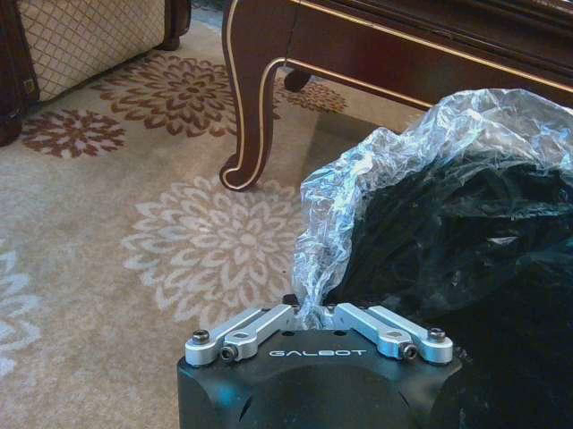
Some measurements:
Question: The curved table leg located at (255, 99) is less than 40cm from camera, true?
Answer: no

Question: How much is the distance from the curved table leg located at (255, 99) to the spot at pixel (294, 105)? I need it in cm.
Answer: 63.9cm

Question: distance camera the spot at pixel (439, 64)
I need it in cm.
Answer: 58.1cm

Question: Is the spot at pixel (160, 149) in excess of 40cm from the lens?
Answer: yes

Question: Roughly how far is the spot at pixel (160, 149) from the spot at pixel (480, 17) in the actual scene? I need it in cm.
Answer: 72.7cm

Question: Which of the two, the spot at pixel (294, 105) or the spot at pixel (80, 348), is further from the camera?
Answer: the spot at pixel (294, 105)

Question: Camera distance of the spot at pixel (480, 17)? I need it in cm.
Answer: 52.7cm

Question: whats closer to the camera the spot at pixel (200, 238) or the spot at pixel (129, 32)
Answer: the spot at pixel (200, 238)

